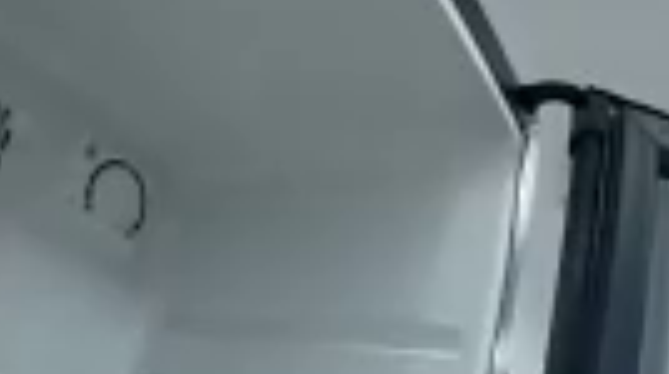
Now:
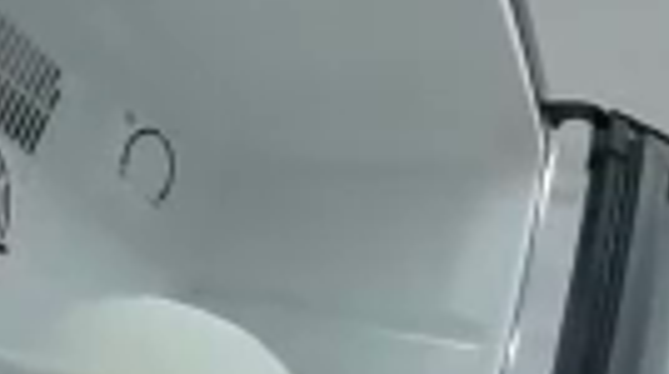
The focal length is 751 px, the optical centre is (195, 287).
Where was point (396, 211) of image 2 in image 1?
[369, 218]
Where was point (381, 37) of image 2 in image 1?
[318, 34]
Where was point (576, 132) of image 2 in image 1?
[555, 116]
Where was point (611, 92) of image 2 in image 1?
[659, 89]
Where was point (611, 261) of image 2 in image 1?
[596, 245]
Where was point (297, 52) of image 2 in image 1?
[238, 62]
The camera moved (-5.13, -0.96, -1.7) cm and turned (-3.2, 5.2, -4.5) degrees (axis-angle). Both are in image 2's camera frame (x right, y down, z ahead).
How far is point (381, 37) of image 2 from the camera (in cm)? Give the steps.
Same point in image 1: (318, 34)
Lens distortion: too large to triangulate
Estimated depth: about 32.8 cm
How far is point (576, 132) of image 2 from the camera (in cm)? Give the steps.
Same point in image 1: (555, 116)
Lens distortion: too large to triangulate
Estimated depth: about 36.8 cm
